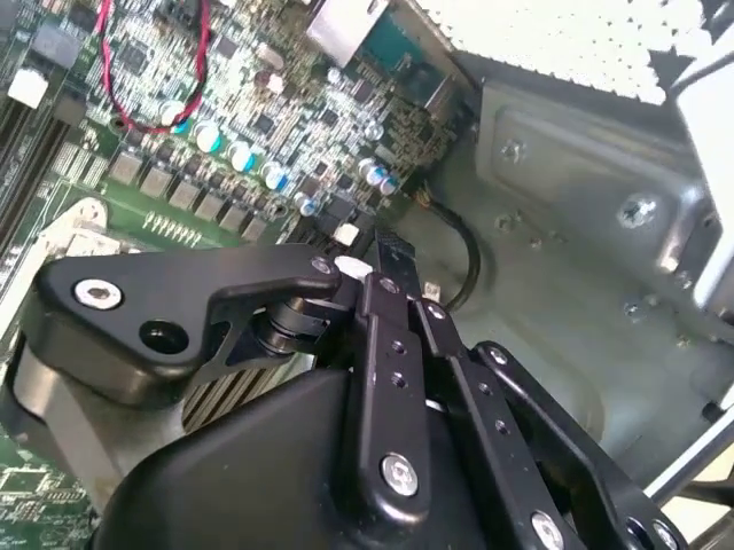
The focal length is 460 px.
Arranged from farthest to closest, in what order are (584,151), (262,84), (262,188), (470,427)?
(262,188)
(262,84)
(584,151)
(470,427)

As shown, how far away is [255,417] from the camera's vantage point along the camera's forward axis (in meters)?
0.07

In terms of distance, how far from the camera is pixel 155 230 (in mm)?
172

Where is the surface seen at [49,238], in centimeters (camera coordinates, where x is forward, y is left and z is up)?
(15.5, 10.9, 1.2)

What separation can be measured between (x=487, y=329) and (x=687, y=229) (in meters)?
0.09

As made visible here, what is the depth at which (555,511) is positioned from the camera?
2.77 inches

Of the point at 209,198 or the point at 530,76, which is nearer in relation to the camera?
the point at 530,76

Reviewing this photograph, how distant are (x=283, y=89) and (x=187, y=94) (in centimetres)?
3.4

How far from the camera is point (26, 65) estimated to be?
127mm

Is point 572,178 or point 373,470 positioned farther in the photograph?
point 572,178

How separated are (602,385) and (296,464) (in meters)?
0.11

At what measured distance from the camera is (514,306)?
17.0cm

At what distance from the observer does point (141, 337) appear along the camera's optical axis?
0.224ft

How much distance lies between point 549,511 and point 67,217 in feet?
0.55

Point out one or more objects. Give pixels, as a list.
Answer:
- black cable [471,258]

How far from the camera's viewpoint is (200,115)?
0.16 m

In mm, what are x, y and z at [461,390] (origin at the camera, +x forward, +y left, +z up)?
(91, -19, -23)

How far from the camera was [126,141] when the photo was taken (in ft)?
0.49
